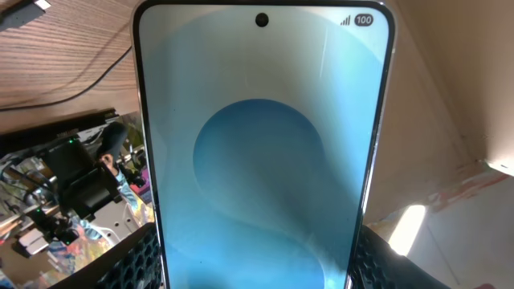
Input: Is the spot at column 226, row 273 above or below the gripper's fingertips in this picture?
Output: below
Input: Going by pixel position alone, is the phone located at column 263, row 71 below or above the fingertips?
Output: above
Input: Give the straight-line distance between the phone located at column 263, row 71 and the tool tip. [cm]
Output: 5.9
